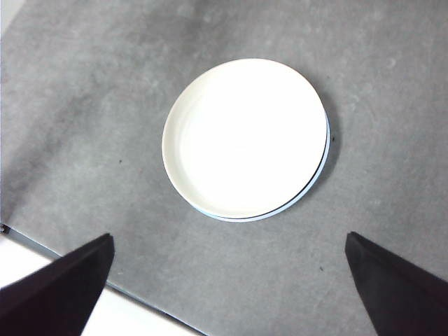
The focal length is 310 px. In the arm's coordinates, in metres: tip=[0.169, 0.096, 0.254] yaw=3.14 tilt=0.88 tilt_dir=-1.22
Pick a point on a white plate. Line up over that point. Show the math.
White plate: at (245, 141)
Going straight down, the gripper lands at: (318, 288)
Gap right in the image ≈ -0.070 m
Gap up in the image ≈ 0.176 m
Image right, in the arm's axes = (cos(yaw), sin(yaw)) = (cos(3.14), sin(3.14)) = (-1.000, 0.002)
Image up, in the arm's axes = (-sin(yaw), cos(yaw)) = (-0.002, -1.000)
Move = gap right · image right + gap up · image up = -0.070 · (-1.000, 0.002) + 0.176 · (-0.002, -1.000) = (0.070, -0.176) m
Goal = tip + move = (0.169, 0.096) + (0.070, -0.176) = (0.239, -0.080) m
Distance to move = √(0.070² + (-0.176)²) = 0.189 m
Already lined up (within 0.02 m)? 0.189 ≥ 0.02, so no
